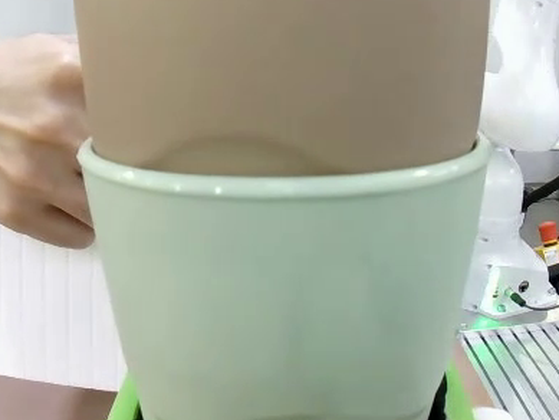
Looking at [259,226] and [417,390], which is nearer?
[259,226]

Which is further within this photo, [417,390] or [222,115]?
[417,390]

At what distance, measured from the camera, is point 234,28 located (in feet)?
0.209

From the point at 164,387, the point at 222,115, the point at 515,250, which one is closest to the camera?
the point at 222,115

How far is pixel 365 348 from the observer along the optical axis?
81mm

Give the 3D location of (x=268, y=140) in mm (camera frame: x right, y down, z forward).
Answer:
(-1, -9, 70)

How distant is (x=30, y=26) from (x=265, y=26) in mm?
3118

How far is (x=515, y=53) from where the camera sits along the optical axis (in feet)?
2.199

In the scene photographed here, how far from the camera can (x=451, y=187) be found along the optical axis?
2.99 inches

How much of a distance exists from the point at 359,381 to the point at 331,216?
1.26 inches

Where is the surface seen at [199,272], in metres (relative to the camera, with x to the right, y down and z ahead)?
(-0.012, 0.009, 0.075)

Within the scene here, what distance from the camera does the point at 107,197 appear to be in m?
0.079

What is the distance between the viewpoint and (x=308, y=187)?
0.227 feet

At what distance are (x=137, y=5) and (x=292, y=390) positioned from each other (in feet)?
0.210

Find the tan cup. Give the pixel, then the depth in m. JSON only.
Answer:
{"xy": [278, 7], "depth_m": 0.062}

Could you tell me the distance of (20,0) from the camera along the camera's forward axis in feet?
8.088

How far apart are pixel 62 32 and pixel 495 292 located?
10.498 feet

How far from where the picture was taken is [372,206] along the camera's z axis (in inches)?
2.79
